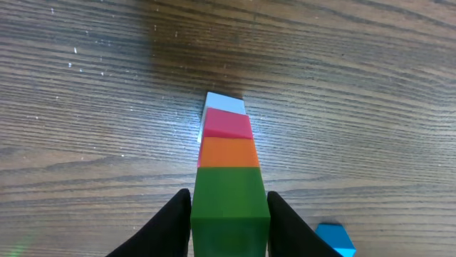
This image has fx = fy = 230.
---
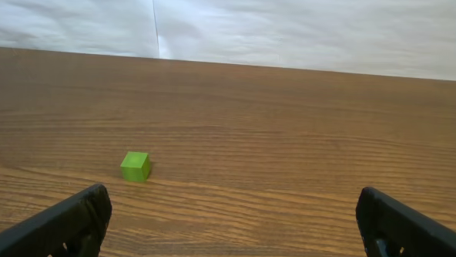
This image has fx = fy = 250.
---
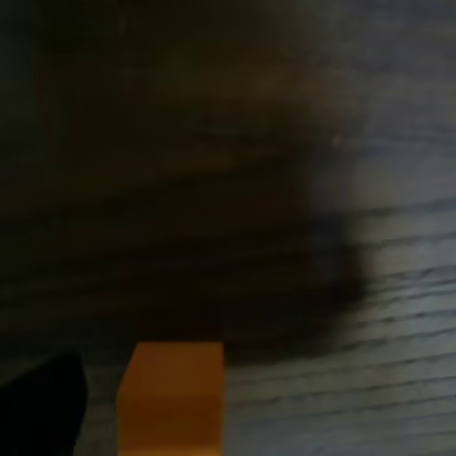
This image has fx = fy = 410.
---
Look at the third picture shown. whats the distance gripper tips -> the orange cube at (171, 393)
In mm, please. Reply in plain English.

24 mm away.

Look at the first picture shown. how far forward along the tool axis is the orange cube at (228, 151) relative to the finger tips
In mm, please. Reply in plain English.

That'd be 17 mm.

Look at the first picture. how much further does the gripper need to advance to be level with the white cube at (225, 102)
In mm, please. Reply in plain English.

Approximately 71 mm.

